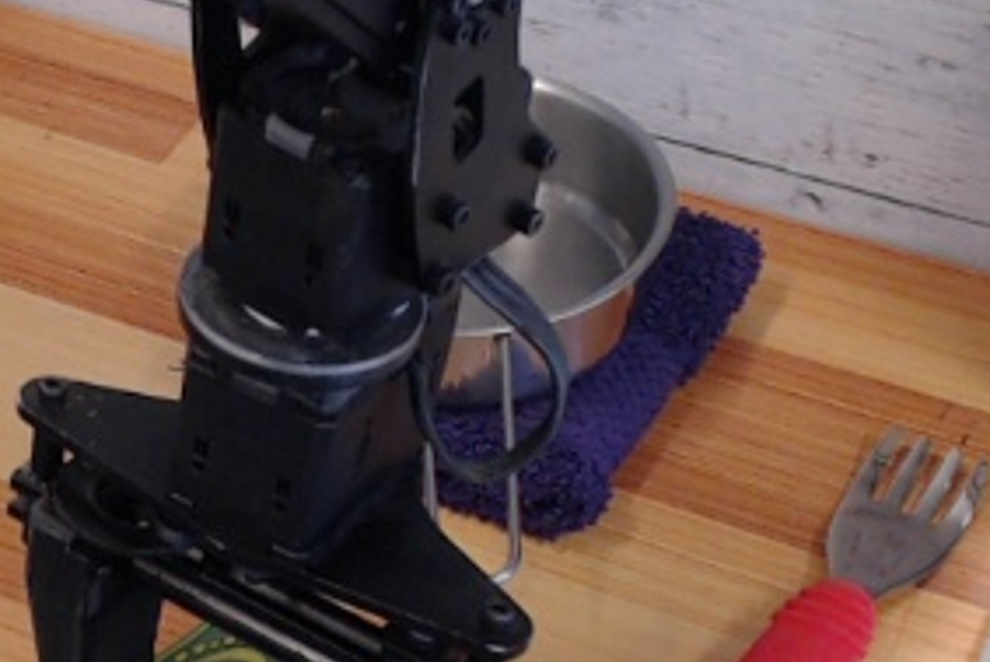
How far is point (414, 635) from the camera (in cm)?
36.5
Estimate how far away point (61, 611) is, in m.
0.39
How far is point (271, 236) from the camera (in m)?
0.33
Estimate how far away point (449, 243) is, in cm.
32.4
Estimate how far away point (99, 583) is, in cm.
39.3
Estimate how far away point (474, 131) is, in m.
0.32
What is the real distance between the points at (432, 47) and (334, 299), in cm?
4.7
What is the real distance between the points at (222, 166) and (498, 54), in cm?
4.6
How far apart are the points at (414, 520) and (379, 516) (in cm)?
0.6
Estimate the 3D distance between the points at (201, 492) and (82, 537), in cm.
3.3
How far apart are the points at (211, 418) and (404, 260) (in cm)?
4.5
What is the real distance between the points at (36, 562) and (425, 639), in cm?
7.4
